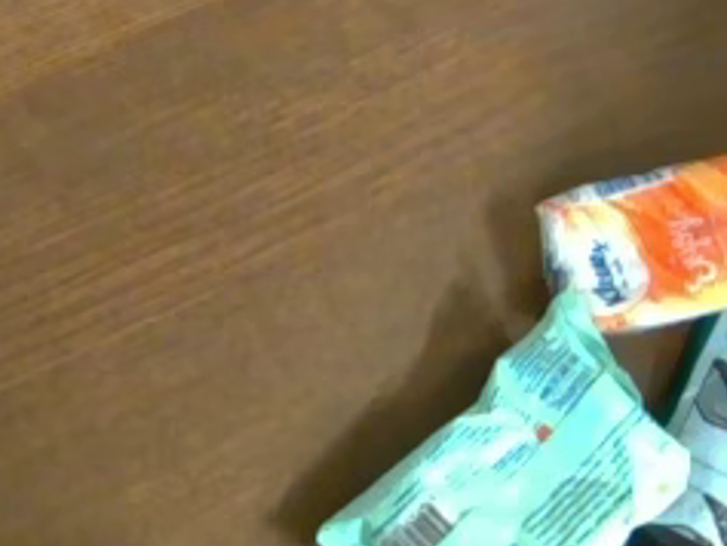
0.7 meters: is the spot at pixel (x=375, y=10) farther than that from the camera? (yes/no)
No
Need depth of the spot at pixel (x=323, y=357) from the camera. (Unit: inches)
About 15.2 inches from the camera.
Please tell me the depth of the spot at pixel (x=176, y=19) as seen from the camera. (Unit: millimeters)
Its depth is about 392 millimeters.
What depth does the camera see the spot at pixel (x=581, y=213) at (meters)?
0.398 meters from the camera.
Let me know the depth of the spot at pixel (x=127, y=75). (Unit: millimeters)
Looks like 383 millimeters.
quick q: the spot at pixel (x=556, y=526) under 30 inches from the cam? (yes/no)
Yes
